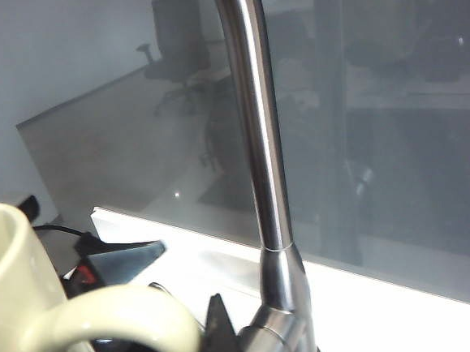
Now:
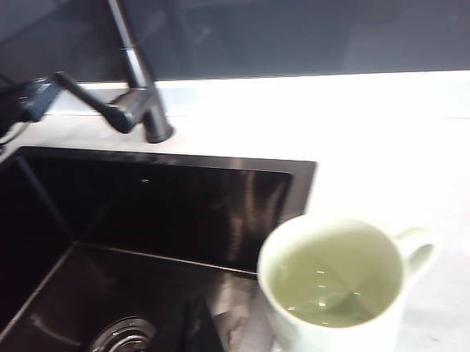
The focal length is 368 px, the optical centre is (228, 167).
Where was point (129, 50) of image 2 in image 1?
[279, 253]
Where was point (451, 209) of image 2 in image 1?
out of view
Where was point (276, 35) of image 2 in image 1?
out of view
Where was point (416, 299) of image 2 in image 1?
out of view
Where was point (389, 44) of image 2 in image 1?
out of view
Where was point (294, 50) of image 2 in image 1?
out of view
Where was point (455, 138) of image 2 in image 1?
out of view
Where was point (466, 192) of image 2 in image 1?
out of view
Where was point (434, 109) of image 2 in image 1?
out of view
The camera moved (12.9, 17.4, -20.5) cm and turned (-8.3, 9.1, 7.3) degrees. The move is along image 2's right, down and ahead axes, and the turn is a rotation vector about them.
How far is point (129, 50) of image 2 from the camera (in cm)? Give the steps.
Same point in image 1: (279, 253)
Lens distortion: small
With the camera's turn undone = (279, 253) rotated by (8.3, -9.1, -7.3) degrees = (227, 194)
Parallax in y = 194 - 50 = 144 px
Pixels from centre = 194 - 167 = 27 px
Depth = (focal length * move down - pixels from centre * move ahead) / parallax = (368 * 17.4 - 27 * (-20.5)) / 144 = (6403.2 - (-553.5)) / 144 = 6956.7 / 144 = 48.3 cm
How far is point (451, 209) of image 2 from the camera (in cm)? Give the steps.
Same point in image 1: out of view, so can't triangulate
Depth by eye ≈ 35.5 cm
